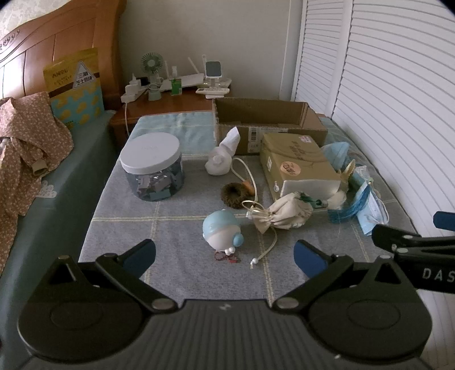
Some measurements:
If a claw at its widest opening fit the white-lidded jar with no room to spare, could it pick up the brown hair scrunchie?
yes
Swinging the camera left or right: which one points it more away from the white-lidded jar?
right
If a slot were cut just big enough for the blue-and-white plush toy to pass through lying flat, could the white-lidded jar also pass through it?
no
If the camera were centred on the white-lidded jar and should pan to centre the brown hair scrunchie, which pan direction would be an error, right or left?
left
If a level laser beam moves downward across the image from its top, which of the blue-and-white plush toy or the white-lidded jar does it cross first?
the white-lidded jar
